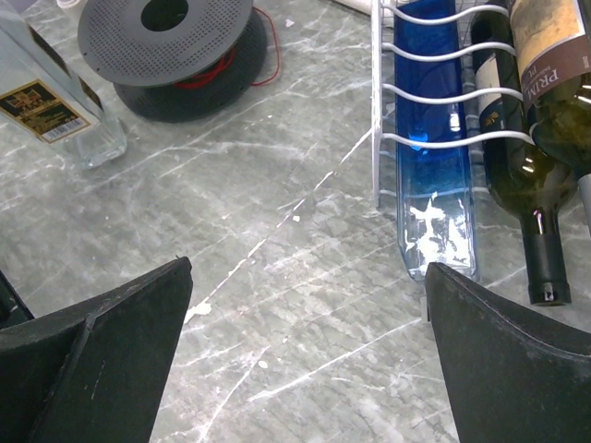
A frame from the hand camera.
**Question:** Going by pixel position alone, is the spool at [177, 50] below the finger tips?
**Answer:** no

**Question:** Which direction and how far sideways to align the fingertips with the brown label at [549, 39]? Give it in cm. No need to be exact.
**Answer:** right: 15 centimeters

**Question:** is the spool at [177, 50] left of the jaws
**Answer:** yes

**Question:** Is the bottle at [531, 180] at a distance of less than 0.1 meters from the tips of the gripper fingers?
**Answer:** no

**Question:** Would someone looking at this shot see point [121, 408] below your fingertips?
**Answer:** yes

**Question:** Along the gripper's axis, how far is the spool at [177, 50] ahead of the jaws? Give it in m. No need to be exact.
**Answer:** 0.32 meters

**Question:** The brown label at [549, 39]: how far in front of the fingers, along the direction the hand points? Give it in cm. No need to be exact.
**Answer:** 17 centimeters

